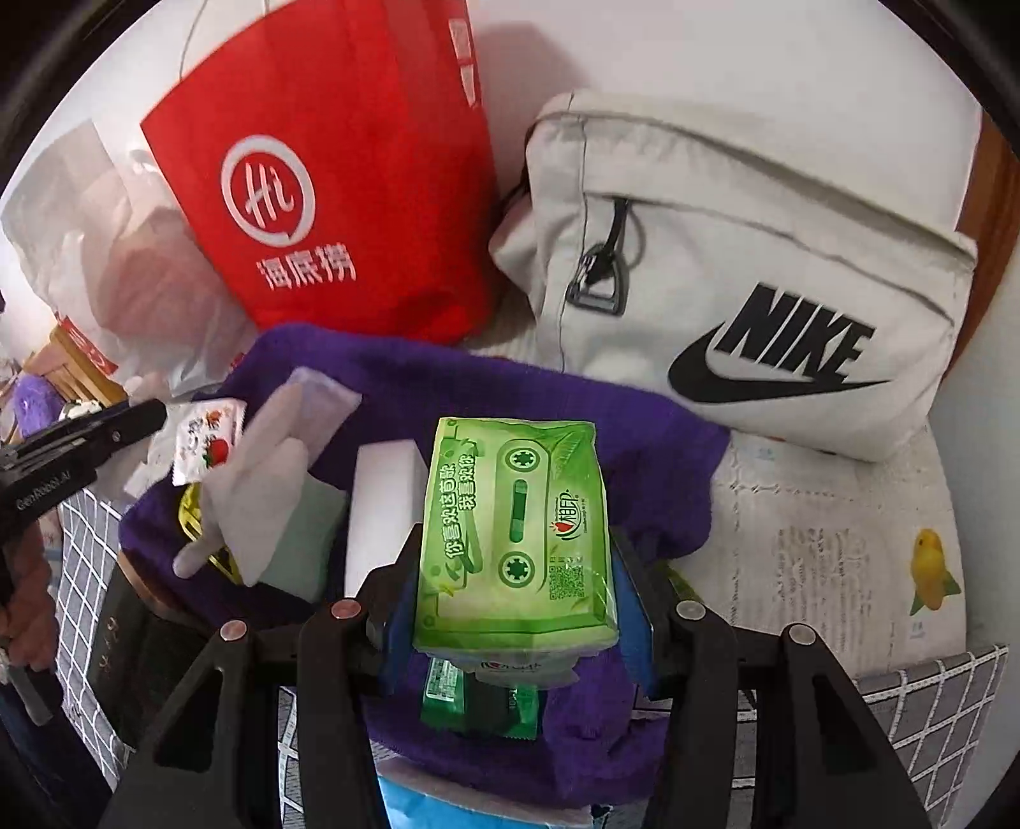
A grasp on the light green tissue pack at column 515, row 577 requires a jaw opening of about 50 millimeters.
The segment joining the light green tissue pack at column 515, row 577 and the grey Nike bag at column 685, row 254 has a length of 164 millimeters.
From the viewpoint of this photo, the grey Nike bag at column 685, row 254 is 165 millimeters away.
